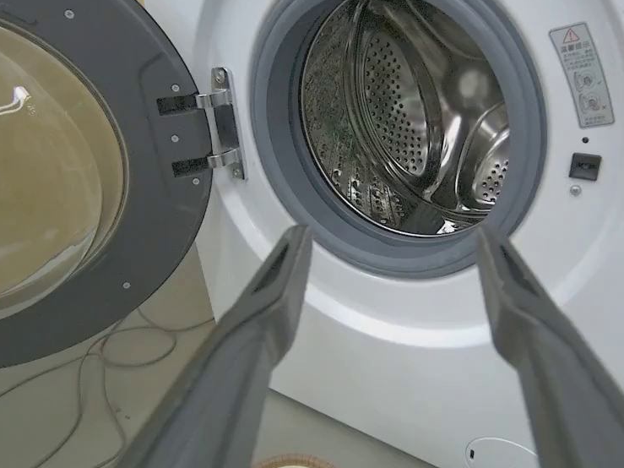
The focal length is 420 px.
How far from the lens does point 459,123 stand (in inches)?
28.51

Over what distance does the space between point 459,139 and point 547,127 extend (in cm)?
43.4

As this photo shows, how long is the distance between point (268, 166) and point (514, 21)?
0.32 metres

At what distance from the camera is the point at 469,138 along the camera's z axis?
72.1 cm

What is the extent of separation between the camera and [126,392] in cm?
82.6

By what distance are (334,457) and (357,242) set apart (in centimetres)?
33.8

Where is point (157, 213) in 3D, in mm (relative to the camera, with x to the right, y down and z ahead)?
(-179, -26, 526)

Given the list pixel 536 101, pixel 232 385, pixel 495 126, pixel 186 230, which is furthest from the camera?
pixel 495 126

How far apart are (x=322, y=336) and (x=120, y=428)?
409mm

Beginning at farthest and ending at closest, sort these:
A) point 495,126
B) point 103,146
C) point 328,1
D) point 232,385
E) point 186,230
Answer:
point 495,126
point 186,230
point 103,146
point 328,1
point 232,385

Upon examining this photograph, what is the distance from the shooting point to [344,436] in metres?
0.66

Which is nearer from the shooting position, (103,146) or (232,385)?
(232,385)

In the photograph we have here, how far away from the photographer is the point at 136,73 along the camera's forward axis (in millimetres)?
459

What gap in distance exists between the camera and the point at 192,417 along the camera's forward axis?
0.07 m

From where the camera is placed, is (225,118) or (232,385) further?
(225,118)

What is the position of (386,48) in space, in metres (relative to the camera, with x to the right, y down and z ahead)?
(0.139, -0.353, 0.758)

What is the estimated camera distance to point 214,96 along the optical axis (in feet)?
1.66

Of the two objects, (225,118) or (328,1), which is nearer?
(328,1)

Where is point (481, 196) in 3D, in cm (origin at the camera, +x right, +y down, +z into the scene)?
(32.3, -7.2, 75.0)

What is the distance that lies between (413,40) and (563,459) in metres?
0.78

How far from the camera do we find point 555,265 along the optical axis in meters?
0.36

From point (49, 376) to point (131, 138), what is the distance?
0.64 metres

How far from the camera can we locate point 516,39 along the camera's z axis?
0.30 metres
